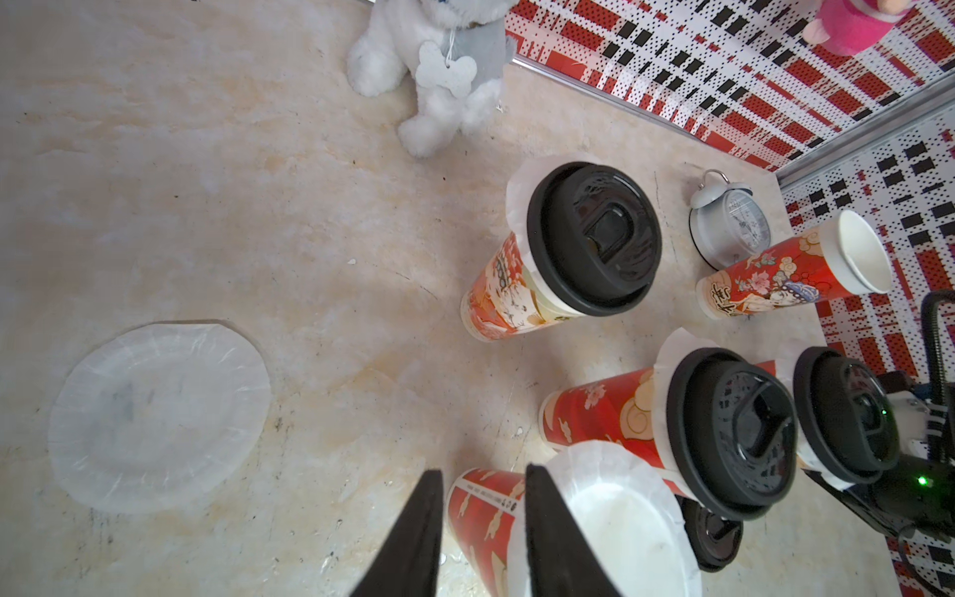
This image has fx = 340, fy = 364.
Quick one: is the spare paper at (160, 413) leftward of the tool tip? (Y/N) Y
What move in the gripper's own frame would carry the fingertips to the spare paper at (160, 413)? left: 8.8 in, down: 3.4 in and forward: 4.4 in
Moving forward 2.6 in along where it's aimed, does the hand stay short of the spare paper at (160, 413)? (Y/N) Y
